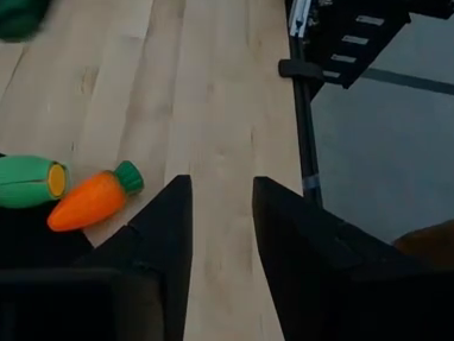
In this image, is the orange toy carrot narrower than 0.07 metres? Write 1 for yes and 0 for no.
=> 1
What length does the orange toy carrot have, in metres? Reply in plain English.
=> Probably 0.091 metres.
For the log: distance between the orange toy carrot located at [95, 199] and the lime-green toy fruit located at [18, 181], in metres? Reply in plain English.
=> Best guess: 0.066 metres.
